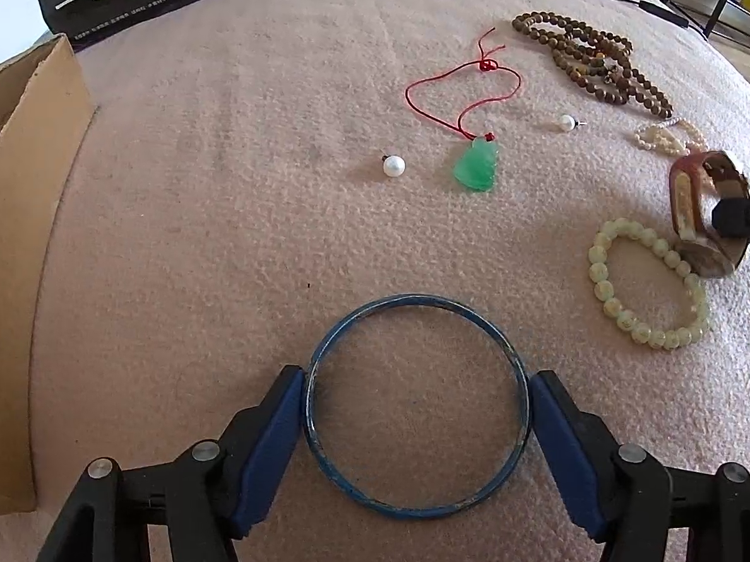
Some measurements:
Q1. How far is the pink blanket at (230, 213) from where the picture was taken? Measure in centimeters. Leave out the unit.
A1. 14

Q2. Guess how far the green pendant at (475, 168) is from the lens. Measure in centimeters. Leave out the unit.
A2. 16

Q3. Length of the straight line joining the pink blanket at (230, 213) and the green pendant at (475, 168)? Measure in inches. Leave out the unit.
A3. 4

